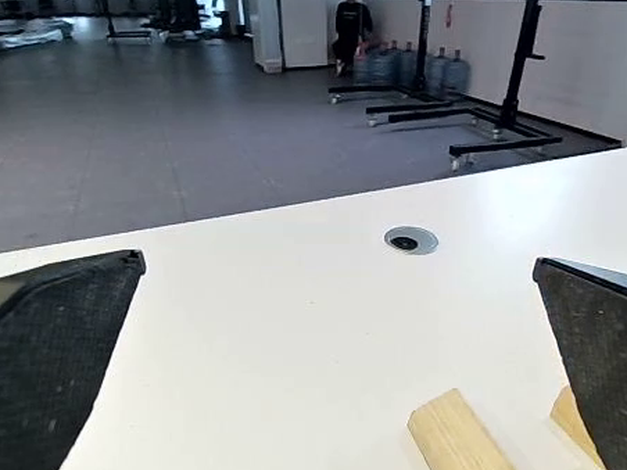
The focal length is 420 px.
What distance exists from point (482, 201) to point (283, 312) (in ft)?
1.014

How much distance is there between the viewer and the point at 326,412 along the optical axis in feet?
0.872

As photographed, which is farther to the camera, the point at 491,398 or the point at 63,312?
the point at 491,398

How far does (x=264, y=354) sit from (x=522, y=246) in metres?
0.290

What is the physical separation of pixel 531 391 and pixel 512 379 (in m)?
0.014

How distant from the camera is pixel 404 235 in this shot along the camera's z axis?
17.70 inches

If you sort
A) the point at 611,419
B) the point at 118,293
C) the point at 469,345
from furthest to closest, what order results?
the point at 469,345 > the point at 118,293 > the point at 611,419

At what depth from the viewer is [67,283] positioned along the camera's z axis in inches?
3.01

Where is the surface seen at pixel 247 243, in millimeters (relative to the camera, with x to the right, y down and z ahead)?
(-68, 9, 443)

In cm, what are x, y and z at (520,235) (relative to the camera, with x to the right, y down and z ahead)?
(22.7, 0.0, 44.3)

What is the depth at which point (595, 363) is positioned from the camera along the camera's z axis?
71mm

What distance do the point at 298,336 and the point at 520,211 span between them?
1.080 feet

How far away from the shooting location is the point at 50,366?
7.1cm

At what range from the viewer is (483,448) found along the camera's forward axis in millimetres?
215

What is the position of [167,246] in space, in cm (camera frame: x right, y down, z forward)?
(-14.8, 1.1, 44.4)

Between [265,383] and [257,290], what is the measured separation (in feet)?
0.335

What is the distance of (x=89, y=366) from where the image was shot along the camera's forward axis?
0.082 meters

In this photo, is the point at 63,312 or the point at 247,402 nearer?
the point at 63,312

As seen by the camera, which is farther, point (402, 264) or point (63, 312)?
point (402, 264)

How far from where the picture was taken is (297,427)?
25.8cm

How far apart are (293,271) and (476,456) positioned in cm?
22.8

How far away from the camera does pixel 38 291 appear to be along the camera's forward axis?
7.0 centimetres

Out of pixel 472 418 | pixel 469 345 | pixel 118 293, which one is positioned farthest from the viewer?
pixel 469 345
